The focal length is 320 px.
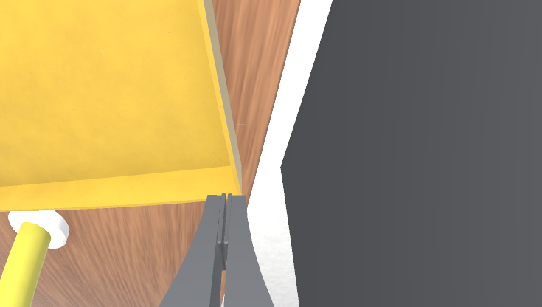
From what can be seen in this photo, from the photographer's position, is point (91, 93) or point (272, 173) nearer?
point (91, 93)

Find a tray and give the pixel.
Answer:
(86, 89)

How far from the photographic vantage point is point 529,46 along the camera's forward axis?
292 mm

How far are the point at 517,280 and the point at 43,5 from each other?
540 mm

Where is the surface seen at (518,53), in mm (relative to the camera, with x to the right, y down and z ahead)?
(317, -124, 310)

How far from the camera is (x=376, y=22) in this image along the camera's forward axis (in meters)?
0.696

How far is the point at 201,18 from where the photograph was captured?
0.168 m

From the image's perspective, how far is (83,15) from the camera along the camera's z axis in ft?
0.617

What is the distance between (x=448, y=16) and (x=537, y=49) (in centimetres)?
19.7

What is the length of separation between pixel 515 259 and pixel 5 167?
609 millimetres

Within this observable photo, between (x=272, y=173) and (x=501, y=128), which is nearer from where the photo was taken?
(x=501, y=128)

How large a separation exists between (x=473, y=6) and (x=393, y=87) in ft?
0.842

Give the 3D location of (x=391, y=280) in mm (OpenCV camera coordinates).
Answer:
(230, 241, 552)

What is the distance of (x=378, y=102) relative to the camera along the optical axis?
67.7 cm

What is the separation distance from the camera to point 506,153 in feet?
1.092

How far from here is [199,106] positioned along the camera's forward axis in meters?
0.254

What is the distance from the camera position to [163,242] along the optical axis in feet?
1.302
